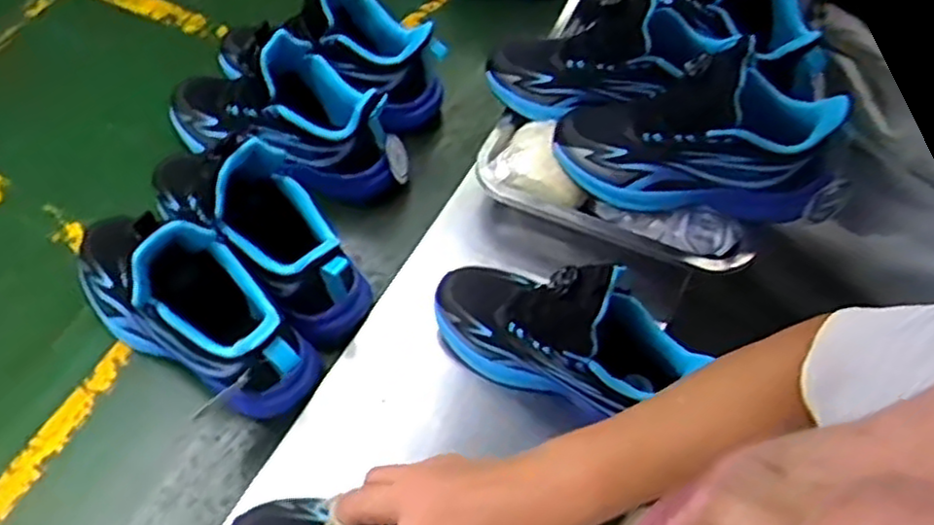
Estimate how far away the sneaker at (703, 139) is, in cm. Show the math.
Opposite edges: (556, 157), (842, 182)
Real span parallel to the image plane: about 24.7 cm
Span in the image = sqrt((842 - 556)^2 + (182 - 157)^2) = 287 px
Focal length: about 740 px
Depth = focal length * real span / span in the image = 740 * 24.7 / 287 = 63.7 cm
